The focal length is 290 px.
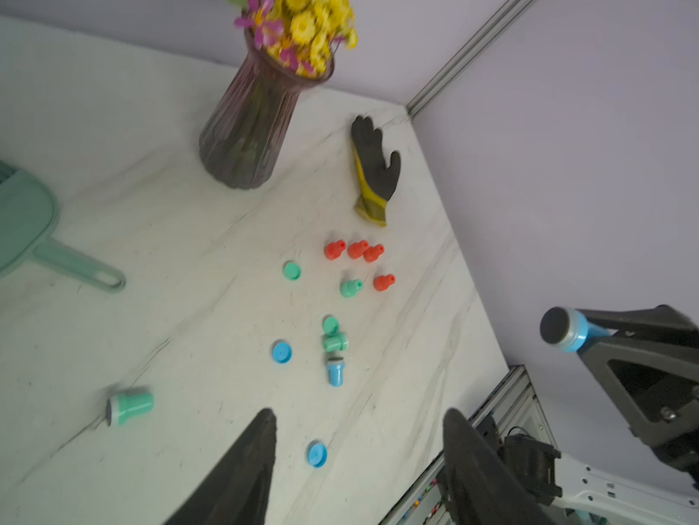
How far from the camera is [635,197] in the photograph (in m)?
0.525

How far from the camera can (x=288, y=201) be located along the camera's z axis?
19.49 inches

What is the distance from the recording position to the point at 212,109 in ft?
1.519

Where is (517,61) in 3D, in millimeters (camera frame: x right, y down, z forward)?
(377, -419, 634)

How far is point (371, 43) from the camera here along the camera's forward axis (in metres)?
0.582

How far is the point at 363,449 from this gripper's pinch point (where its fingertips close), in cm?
40.4

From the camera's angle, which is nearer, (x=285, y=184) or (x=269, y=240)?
(x=269, y=240)

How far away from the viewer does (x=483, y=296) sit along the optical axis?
31.26 inches

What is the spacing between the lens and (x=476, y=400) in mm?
615

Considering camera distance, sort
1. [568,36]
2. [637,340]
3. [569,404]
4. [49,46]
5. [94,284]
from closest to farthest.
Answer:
[637,340]
[94,284]
[49,46]
[568,36]
[569,404]

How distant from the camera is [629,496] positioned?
391mm

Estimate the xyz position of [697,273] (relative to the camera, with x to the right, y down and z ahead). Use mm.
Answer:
(610, 18, 484)

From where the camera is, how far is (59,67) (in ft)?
1.192

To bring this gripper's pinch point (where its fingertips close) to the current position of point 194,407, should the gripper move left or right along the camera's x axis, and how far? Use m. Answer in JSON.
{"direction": "left", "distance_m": 0.177}

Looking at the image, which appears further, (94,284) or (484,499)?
(94,284)

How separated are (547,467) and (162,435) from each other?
52.4 centimetres

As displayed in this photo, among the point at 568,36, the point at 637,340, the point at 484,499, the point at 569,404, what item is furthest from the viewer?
the point at 569,404

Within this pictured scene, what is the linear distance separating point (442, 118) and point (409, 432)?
2.362 ft

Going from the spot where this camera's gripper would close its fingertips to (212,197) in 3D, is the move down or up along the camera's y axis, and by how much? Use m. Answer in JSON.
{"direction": "up", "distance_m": 0.135}

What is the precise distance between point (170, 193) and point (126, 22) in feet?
0.776

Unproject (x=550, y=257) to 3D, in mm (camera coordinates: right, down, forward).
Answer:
(464, -10, 654)

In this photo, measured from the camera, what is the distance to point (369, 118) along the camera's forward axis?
25.61 inches

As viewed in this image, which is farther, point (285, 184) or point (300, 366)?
point (285, 184)

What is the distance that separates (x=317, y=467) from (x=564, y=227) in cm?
64.8

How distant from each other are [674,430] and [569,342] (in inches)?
3.36

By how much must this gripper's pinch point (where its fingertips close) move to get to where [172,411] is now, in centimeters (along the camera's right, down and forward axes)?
(-19.4, 10.1, 23.4)

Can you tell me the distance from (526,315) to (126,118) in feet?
2.802
